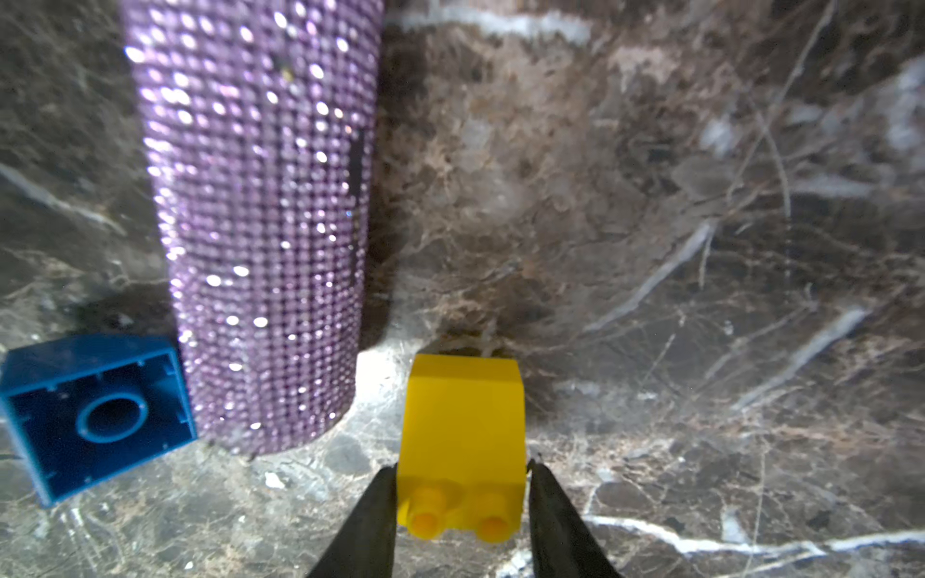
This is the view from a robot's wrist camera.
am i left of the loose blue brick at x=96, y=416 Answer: No
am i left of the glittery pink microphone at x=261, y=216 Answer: No
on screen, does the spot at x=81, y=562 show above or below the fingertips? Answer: Below
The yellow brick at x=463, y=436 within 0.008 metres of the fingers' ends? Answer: No
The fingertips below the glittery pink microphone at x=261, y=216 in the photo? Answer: Yes
